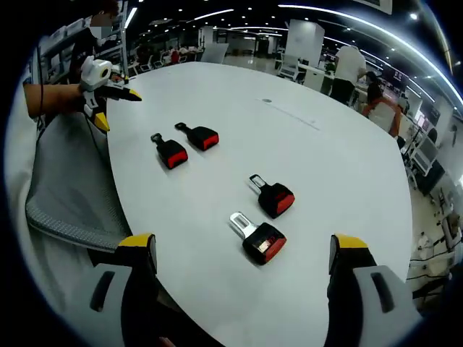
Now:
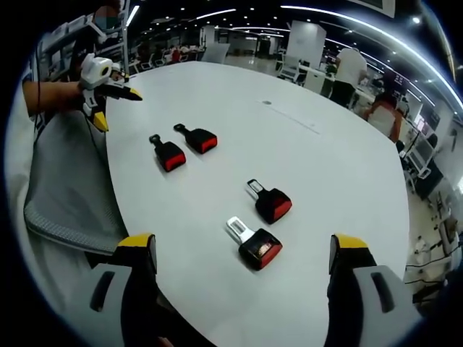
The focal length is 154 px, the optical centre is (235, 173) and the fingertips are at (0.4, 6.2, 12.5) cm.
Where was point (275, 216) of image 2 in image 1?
[278, 210]
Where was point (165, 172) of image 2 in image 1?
[167, 169]
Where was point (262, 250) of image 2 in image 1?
[266, 244]
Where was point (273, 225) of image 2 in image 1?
[276, 219]
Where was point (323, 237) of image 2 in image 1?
[326, 231]
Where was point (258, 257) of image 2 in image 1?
[262, 251]
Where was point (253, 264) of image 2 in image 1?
[257, 259]
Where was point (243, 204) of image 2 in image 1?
[245, 199]
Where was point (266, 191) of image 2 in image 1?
[269, 185]
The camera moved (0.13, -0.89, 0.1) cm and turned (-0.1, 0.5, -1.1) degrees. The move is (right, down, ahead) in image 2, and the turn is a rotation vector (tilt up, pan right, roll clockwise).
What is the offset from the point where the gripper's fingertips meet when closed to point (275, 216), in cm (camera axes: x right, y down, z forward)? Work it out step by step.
In image 1: (278, 210)
Lens distortion: small
With the camera's turn undone = (278, 210) rotated by (0.1, -0.5, 1.1) degrees = (276, 210)
Shift in y = 210 - 216 = -6 px, too small to triangulate
Depth ≈ 24.4 cm
Right of the camera ≈ 6.5 cm
Down from the camera ≈ 7.2 cm
Offset = (right, down, depth) - fingertips = (6.5, 7.2, 24.4) - (0.4, 6.2, 12.5) = (6.1, 1.0, 11.9) cm
Between the fingers? no
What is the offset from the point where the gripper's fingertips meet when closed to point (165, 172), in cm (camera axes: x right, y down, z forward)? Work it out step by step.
In image 1: (167, 169)
Lens distortion: small
With the camera's turn undone = (167, 169) rotated by (0.1, -0.5, 1.1) degrees = (165, 167)
Shift in y = 167 - 172 = -5 px, too small to triangulate
Depth ≈ 31.2 cm
Right of the camera ≈ -15.5 cm
Down from the camera ≈ -0.3 cm
Offset = (right, down, depth) - fingertips = (-15.5, -0.3, 31.2) - (0.4, 6.2, 12.5) = (-15.9, -6.5, 18.7) cm
Between the fingers? no
